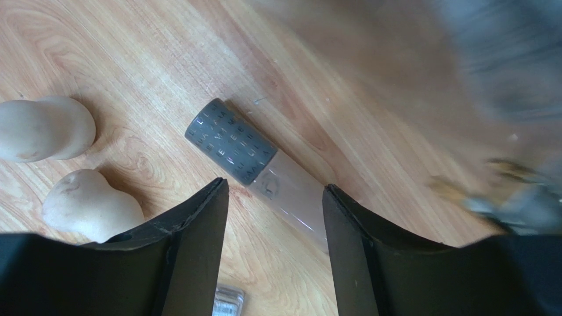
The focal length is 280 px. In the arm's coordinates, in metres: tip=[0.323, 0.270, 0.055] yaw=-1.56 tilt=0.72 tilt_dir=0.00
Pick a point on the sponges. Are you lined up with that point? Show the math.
Sponges: at (39, 128)
Where the gripper would land, going straight down: (276, 185)
Gap right in the picture ≈ -0.121 m
Gap up in the picture ≈ 0.034 m
Picture right, in the arm's axes = (cos(yaw), sin(yaw)) = (cos(-1.56), sin(-1.56)) = (0.011, -1.000)
Picture up, in the arm's axes = (-sin(yaw), cos(yaw)) = (1.000, 0.011)
Move = gap right · picture right + gap up · picture up = -0.121 · (0.011, -1.000) + 0.034 · (1.000, 0.011) = (0.033, 0.121) m
Goal = tip + move = (0.323, 0.270) + (0.033, 0.121) = (0.356, 0.391) m
Length of the move = √(0.033² + 0.121²) = 0.125 m
Lined up (within 0.02 m)? 0.125 ≥ 0.02, so no
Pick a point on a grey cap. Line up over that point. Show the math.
Grey cap: at (232, 141)
Where the gripper would land, going straight down: (276, 185)
Gap right in the picture ≈ -0.024 m
Gap up in the picture ≈ 0.025 m
Picture right, in the arm's axes = (cos(yaw), sin(yaw)) = (cos(-1.56), sin(-1.56)) = (0.011, -1.000)
Picture up, in the arm's axes = (-sin(yaw), cos(yaw)) = (1.000, 0.011)
Move = gap right · picture right + gap up · picture up = -0.024 · (0.011, -1.000) + 0.025 · (1.000, 0.011) = (0.025, 0.024) m
Goal = tip + move = (0.323, 0.270) + (0.025, 0.024) = (0.348, 0.294) m
Length of the move = √(0.025² + 0.024²) = 0.035 m
Lined up already (within 0.02 m)? 0.035 ≥ 0.02, so no
